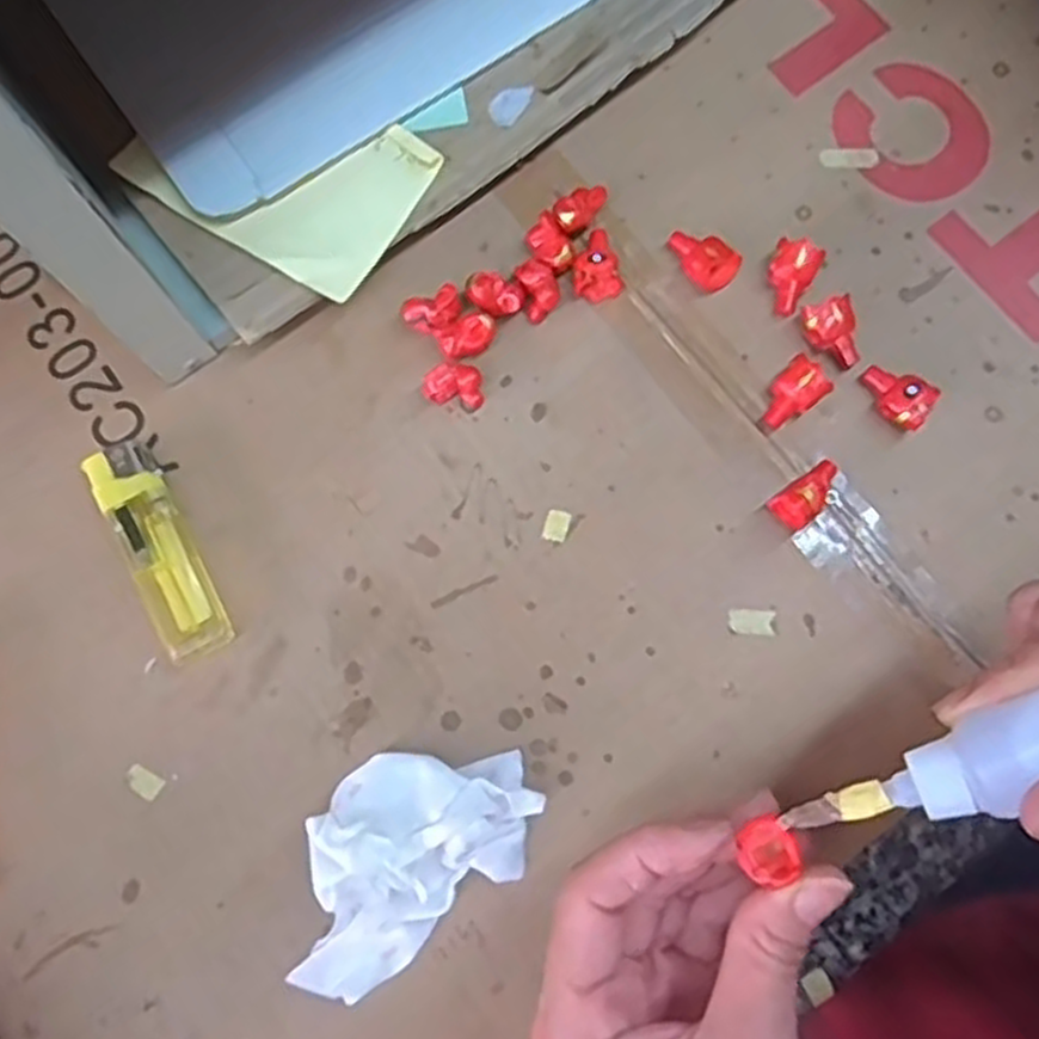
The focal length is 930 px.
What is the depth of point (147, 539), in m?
0.316
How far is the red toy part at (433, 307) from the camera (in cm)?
33.5
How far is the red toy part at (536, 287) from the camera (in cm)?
33.7
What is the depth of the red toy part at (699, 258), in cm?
33.7
